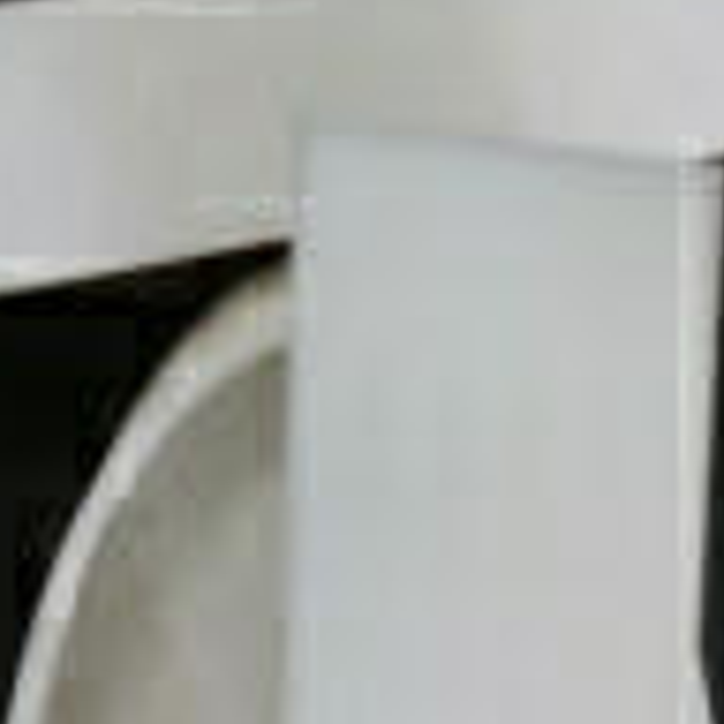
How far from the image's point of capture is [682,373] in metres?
0.096

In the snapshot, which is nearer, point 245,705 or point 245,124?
point 245,124

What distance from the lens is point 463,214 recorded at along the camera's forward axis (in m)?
0.095

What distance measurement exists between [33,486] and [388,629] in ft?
0.339

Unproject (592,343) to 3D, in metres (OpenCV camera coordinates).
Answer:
(0.019, -0.001, 0.096)

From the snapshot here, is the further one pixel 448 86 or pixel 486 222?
pixel 448 86

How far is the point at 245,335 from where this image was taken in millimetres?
161

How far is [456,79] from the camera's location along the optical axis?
15.4cm

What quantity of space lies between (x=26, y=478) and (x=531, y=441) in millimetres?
111

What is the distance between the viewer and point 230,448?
181mm

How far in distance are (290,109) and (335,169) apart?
60 millimetres

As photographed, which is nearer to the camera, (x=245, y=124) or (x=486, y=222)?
(x=486, y=222)

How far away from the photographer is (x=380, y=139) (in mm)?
95

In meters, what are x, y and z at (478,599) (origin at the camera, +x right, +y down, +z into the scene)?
(0.010, 0.011, 0.098)

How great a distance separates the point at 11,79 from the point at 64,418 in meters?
0.043

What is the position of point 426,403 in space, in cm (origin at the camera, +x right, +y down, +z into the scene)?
(0.5, 0.2, 9.6)

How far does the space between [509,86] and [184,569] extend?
0.066m

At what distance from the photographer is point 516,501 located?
9.7cm

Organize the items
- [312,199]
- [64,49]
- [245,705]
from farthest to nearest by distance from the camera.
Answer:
[245,705] → [64,49] → [312,199]

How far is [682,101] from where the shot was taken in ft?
0.509

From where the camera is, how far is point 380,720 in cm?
9.9

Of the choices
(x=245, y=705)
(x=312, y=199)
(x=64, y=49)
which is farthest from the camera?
(x=245, y=705)

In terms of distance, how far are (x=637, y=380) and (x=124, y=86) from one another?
0.261 ft
